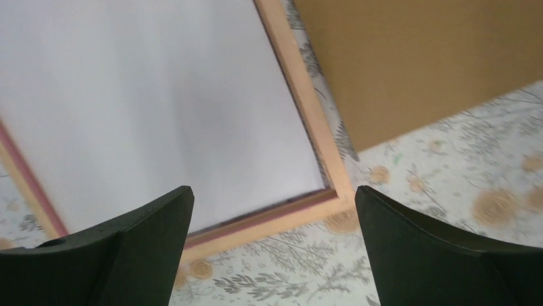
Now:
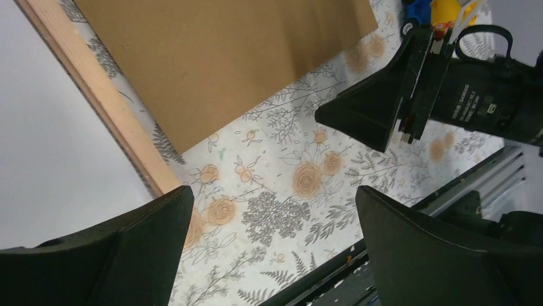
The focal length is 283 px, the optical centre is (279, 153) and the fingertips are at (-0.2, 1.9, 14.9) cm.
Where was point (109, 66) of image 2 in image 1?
[314, 67]
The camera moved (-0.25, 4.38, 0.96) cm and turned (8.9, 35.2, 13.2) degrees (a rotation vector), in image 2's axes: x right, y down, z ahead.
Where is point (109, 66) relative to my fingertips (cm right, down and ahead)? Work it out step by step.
Same point in image 1: (314, 67)
Lens distortion: small
Without the rotation = (314, 67) rotated by (-8.9, -35.2, -13.2) degrees = (112, 121)
Parallax in y = 121 - 66 = 55 px
Pixels from centre = 121 - 153 = -32 px
Depth = (focal length * move down - pixels from centre * move ahead) / parallax = (283 * 4.38 - (-32) * 0.96) / 55 = (1239.54 - (-30.72)) / 55 = 1270.26 / 55 = 23.1 cm
Right of the camera = (x - centre x) * depth / focal length = (109 - 279) * 23.1 / 283 = -13.9 cm
Down from the camera = (y - centre y) * depth / focal length = (66 - 153) * 23.1 / 283 = -7.1 cm
Offset = (right, down, depth) - fingertips = (-13.9, -7.1, 23.1) - (-0.2, 1.9, 14.9) = (-13.7, -9.0, 8.2) cm
Is that point where the fingertips would close? no
